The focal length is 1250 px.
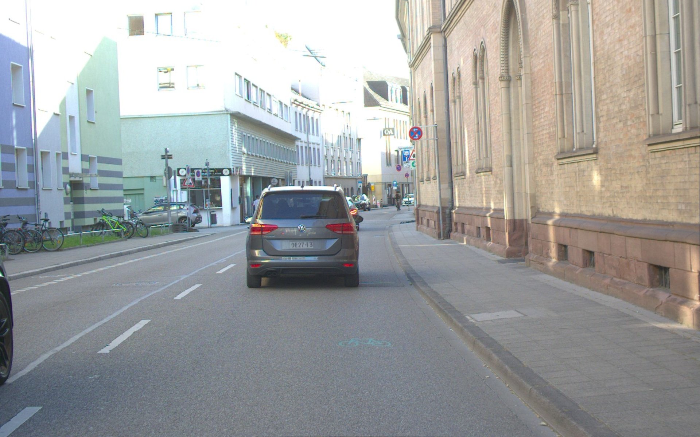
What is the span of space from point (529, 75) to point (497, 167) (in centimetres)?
439

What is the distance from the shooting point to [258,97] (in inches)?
3149

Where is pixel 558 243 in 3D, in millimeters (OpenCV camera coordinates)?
(3256, 449, 19314)

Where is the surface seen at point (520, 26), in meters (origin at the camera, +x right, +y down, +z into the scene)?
(3.22, -3.47, 23.18)

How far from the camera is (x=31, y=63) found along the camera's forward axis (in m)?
41.6

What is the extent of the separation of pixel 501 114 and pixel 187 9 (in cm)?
4626

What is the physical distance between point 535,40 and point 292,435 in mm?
13938

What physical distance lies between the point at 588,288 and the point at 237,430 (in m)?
9.28

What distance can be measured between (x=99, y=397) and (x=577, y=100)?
10713 millimetres

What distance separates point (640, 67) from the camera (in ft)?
45.4

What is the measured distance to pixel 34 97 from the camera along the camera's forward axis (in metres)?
42.0

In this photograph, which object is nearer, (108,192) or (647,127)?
(647,127)

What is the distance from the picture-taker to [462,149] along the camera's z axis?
3524 centimetres

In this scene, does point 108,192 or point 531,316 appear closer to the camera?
point 531,316

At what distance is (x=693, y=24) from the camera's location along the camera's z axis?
12850 mm

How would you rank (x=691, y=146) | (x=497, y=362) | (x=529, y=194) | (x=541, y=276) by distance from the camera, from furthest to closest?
(x=529, y=194), (x=541, y=276), (x=691, y=146), (x=497, y=362)

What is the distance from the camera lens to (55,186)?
43869 millimetres

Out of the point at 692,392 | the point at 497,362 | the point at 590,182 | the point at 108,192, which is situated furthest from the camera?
the point at 108,192

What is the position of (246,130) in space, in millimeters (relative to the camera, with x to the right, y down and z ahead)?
(-5778, -4766, 71409)

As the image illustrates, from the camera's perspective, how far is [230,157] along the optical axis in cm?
6998

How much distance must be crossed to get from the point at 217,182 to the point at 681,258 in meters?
56.6

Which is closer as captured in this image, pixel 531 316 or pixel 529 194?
pixel 531 316

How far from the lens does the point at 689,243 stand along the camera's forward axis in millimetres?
11668
